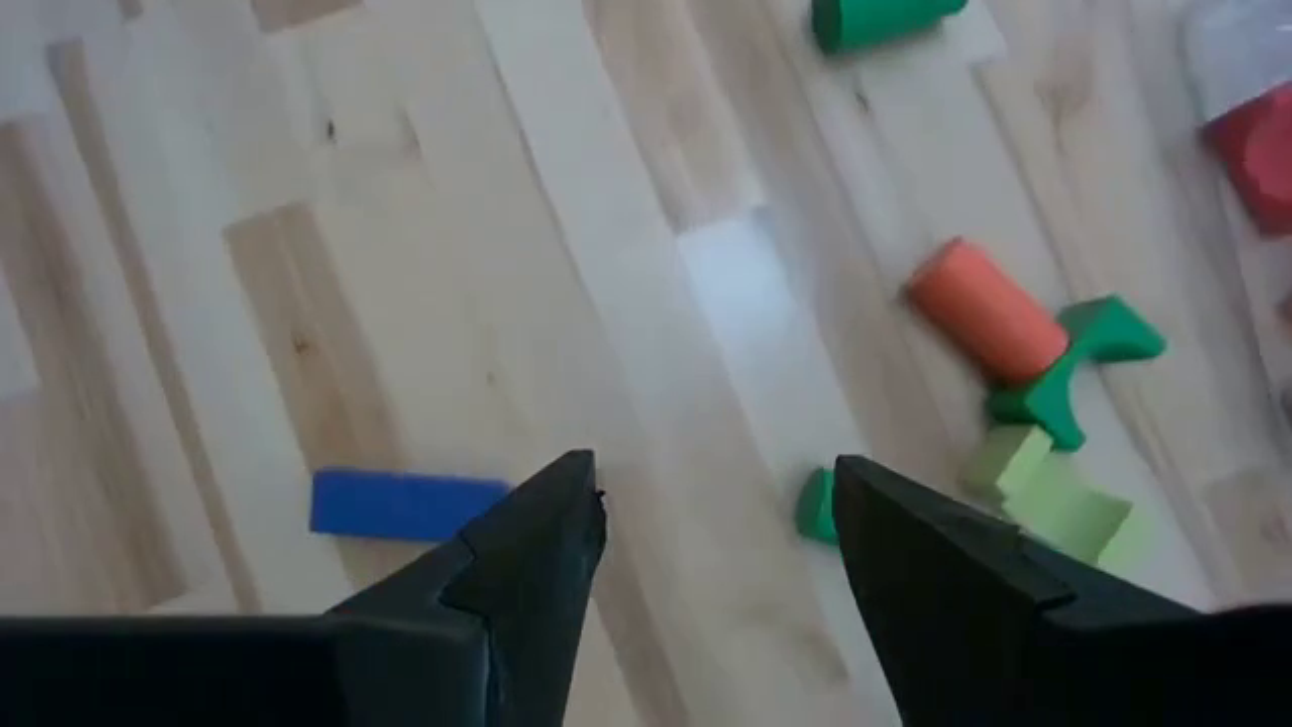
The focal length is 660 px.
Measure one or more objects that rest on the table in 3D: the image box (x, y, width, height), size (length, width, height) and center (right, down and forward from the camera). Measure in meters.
1. small green block: [987, 297, 180, 155]; [0.065, 0.034, 0.030]; [0.172, 0.005, 0.267] m
2. orange cylinder block: [906, 238, 162, 148]; [0.063, 0.030, 0.029]; [0.136, -0.020, 0.268] m

